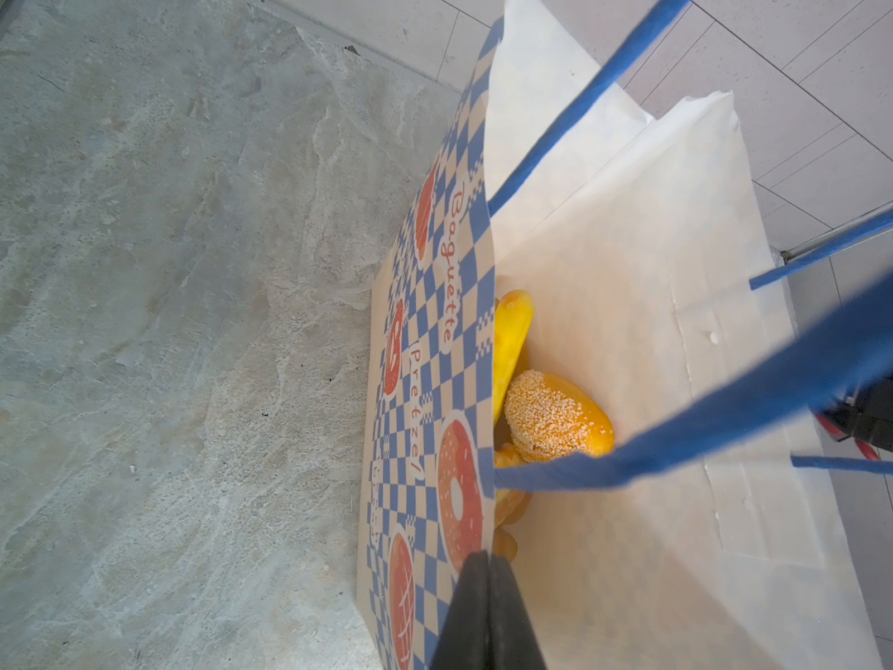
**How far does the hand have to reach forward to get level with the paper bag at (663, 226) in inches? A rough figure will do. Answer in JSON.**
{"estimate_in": 7}

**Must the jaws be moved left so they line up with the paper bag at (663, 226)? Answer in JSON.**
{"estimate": false}

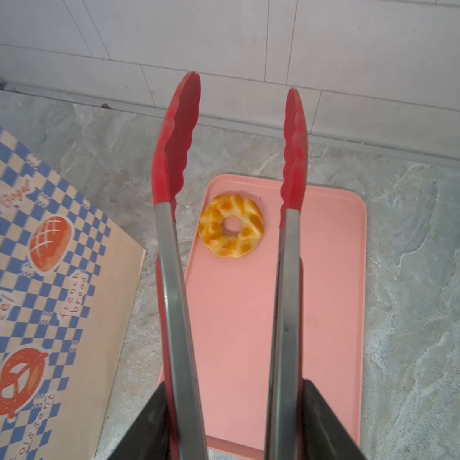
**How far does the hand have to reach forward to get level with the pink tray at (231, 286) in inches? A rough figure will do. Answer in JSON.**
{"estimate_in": 11}

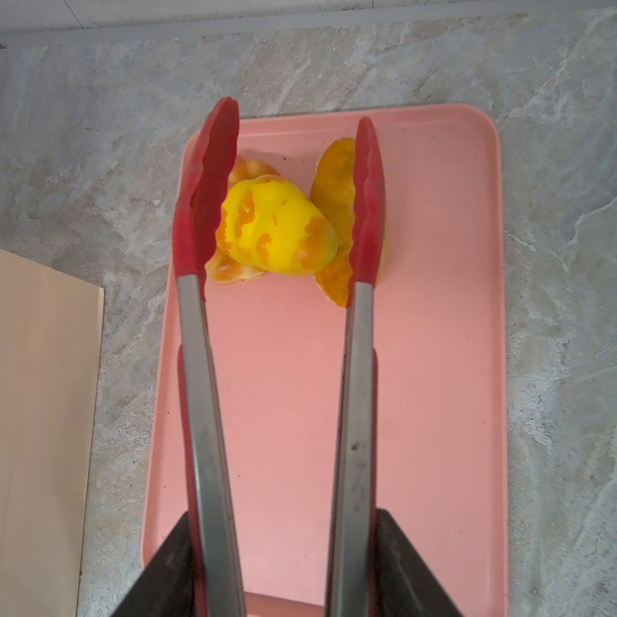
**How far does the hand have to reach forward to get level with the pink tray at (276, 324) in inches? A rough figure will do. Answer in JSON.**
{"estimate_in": 8}

